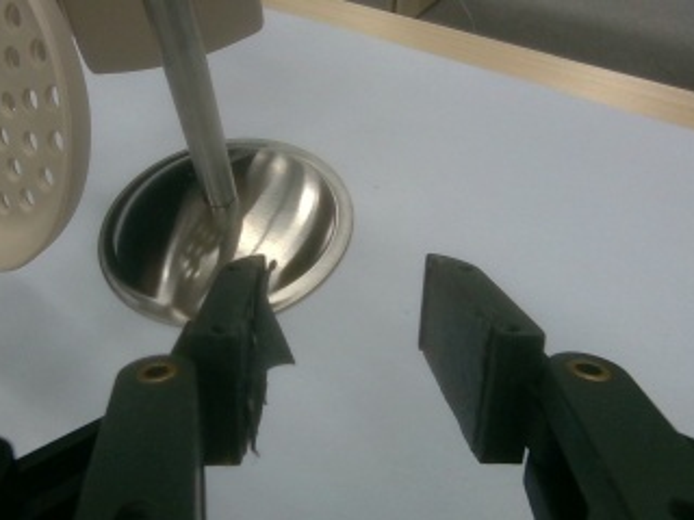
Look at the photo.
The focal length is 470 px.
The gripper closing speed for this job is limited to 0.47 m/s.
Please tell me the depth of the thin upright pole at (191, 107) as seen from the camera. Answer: About 0.206 m.
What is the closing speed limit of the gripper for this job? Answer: The closing speed limit of the gripper is 0.47 m/s.
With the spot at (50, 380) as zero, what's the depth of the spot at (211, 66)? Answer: About 0.172 m.
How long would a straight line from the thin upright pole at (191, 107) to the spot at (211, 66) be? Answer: About 0.202 m.
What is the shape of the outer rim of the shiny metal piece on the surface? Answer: Circular
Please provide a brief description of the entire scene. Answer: Two dark gripper jaws are held open above a pale, smooth surface with a light wooden edge. Beyond the left jaw is a shiny round metal piece with a metal rod rising from it. A beige piece perforated with holes and another beige piece are partly visible at the upper left.
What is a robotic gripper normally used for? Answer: Grasping and holding objects
